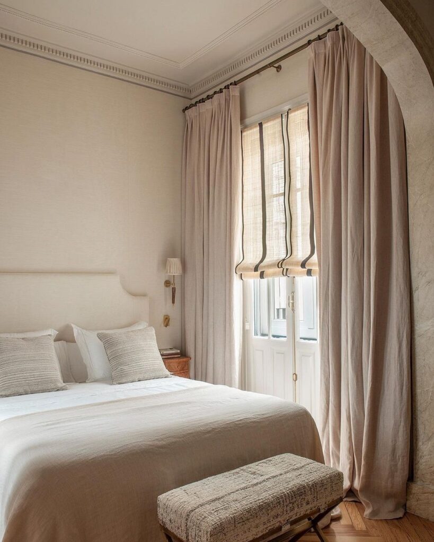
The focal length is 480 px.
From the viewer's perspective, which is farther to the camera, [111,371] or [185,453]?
[111,371]

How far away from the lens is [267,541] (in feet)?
6.89

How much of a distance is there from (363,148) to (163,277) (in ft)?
7.59

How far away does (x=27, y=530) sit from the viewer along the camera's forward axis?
181 centimetres

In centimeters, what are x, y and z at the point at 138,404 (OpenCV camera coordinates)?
(-46, 78, 283)

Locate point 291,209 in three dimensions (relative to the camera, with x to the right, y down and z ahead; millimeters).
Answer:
(579, -478, 3779)

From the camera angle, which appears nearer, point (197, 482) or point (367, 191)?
point (197, 482)

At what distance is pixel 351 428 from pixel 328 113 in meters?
2.10

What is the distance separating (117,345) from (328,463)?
1726mm

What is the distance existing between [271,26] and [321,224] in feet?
5.45

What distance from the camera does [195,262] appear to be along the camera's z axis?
464cm

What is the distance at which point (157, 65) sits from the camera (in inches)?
174

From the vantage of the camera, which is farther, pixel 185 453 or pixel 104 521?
pixel 185 453

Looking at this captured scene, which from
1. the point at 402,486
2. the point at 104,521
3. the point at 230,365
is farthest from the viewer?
the point at 230,365

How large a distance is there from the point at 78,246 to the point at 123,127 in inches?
47.4

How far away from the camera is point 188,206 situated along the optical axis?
4711 mm

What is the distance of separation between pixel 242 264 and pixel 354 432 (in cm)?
171

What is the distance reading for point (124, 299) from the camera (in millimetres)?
4324

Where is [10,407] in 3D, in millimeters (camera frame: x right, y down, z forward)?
(-1195, 791, 2807)

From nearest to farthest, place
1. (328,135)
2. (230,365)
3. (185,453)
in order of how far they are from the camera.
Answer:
(185,453) < (328,135) < (230,365)

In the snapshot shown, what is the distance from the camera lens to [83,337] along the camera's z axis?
3.85 m

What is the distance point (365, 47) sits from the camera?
2877 mm

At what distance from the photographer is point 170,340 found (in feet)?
15.5
